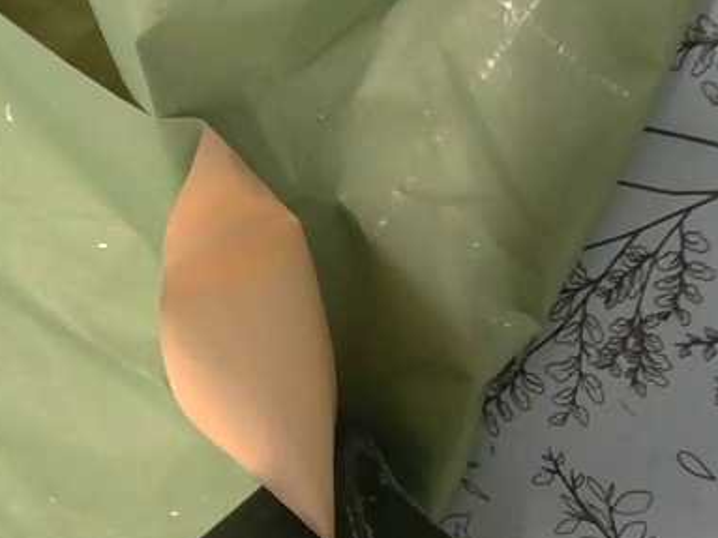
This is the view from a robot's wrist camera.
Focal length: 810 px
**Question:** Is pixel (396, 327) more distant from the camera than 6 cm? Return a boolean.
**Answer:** True

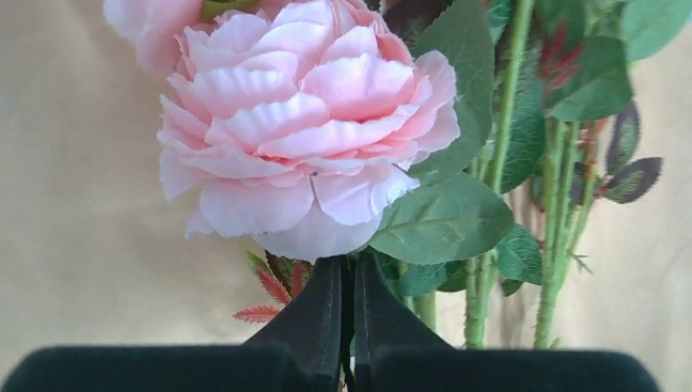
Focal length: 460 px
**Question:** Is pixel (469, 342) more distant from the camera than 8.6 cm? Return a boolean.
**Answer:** True

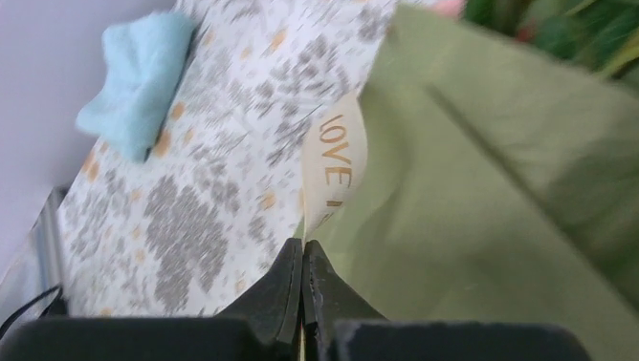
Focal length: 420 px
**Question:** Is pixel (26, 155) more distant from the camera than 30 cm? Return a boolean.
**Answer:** True

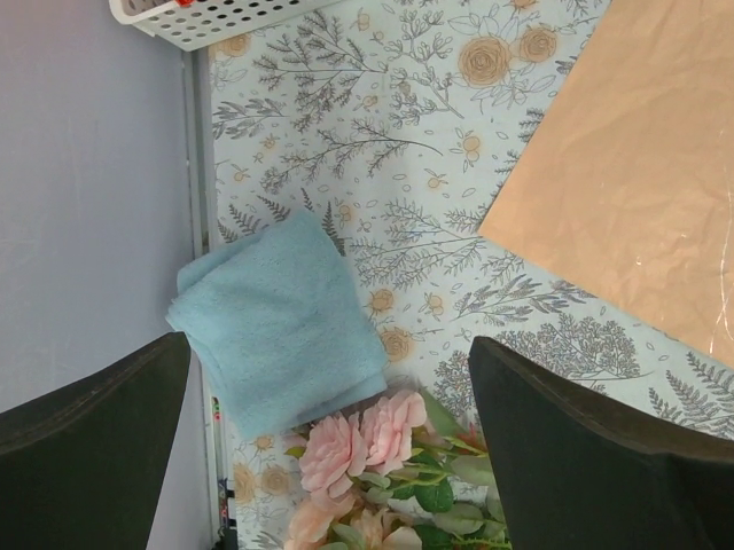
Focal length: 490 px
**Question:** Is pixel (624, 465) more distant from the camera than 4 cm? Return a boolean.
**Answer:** True

